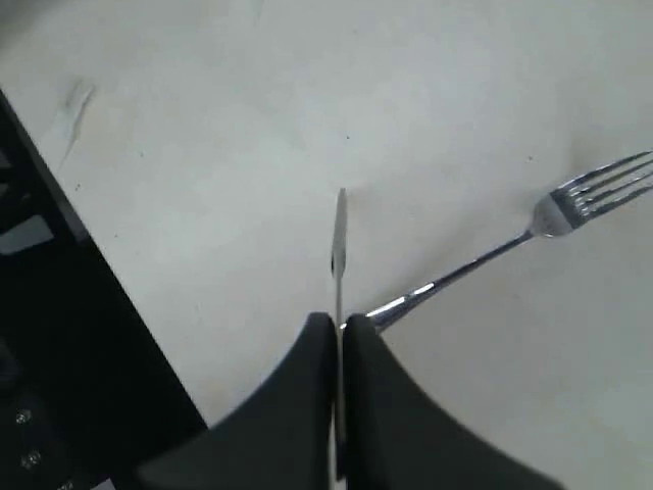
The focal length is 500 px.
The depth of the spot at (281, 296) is 0.315 m.
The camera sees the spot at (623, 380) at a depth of 0.292 m.
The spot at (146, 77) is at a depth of 0.315 m.
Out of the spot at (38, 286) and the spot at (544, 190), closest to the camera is the spot at (544, 190).
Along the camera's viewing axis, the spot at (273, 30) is 0.301 m out.
